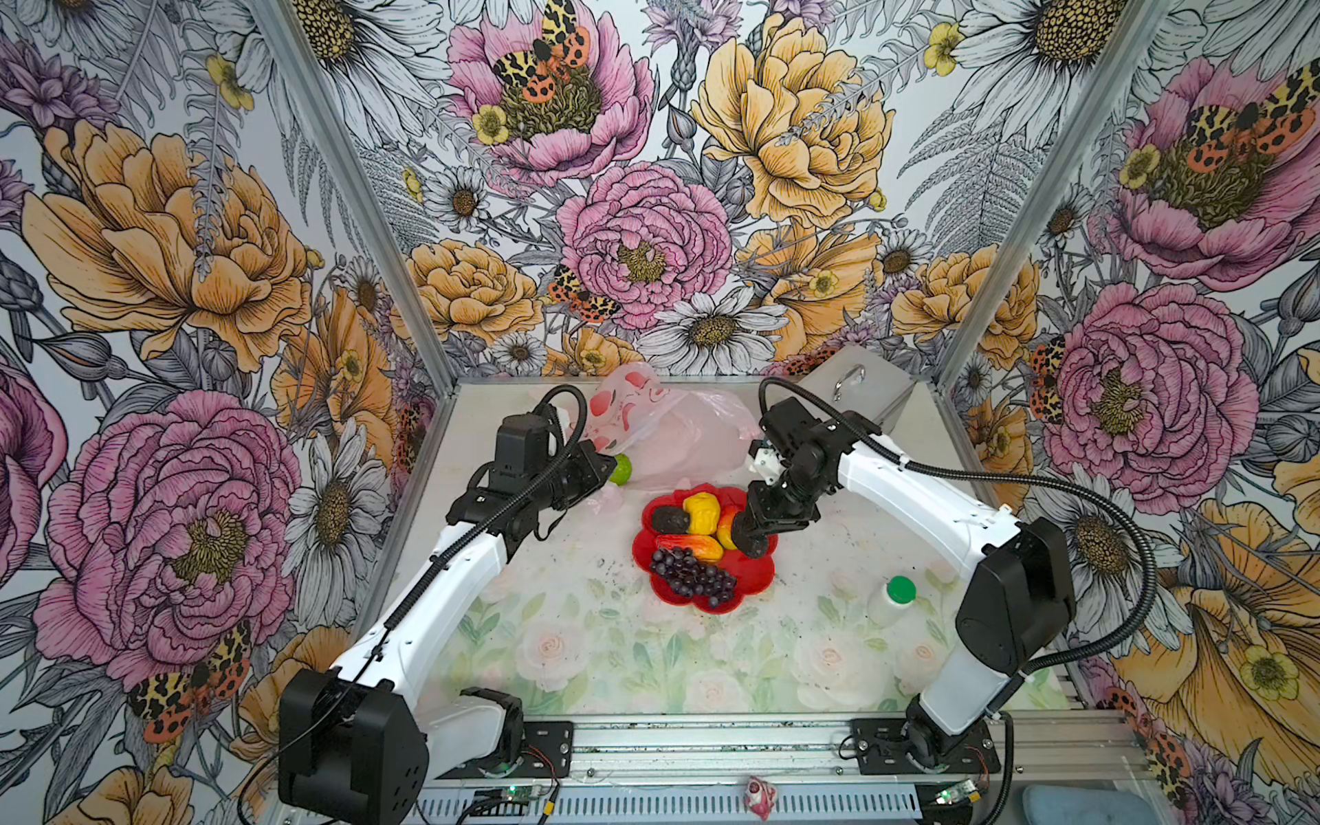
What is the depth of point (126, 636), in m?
0.54
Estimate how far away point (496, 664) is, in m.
0.83
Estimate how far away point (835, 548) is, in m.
0.97
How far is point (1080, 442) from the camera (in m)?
0.88
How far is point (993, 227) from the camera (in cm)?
100.9
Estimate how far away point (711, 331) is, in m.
1.19
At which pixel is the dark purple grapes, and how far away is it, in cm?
(686, 574), 87.6 cm
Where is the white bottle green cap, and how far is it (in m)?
(892, 599), 0.804 m
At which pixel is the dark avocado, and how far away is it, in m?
(669, 520), 0.909 m
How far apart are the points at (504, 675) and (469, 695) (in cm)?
16.8
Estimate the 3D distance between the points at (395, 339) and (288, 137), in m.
0.39
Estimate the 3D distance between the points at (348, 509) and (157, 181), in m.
0.53
